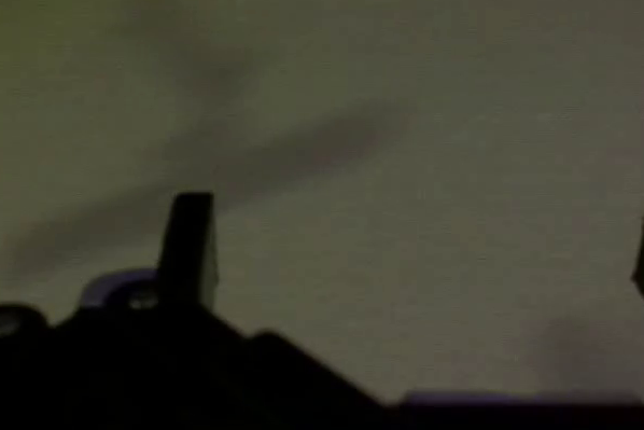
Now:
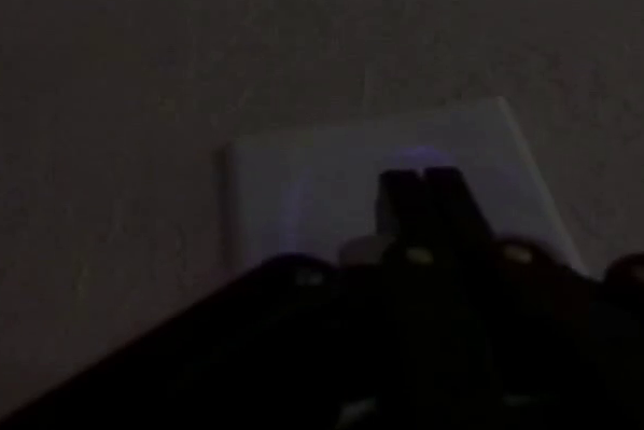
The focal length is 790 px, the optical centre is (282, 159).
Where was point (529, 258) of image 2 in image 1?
on the gripper
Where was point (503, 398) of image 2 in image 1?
on the gripper
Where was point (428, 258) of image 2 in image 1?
on the gripper
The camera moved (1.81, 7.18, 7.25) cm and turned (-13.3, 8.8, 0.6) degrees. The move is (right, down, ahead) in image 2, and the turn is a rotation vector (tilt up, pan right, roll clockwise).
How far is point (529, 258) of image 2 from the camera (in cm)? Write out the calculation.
Same point in image 1: it moves with the camera, so can't triangulate
Depth by eye ≈ 12.7 cm
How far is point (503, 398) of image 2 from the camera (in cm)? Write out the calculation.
Same point in image 1: it moves with the camera, so can't triangulate
Depth by eye ≈ 8.9 cm
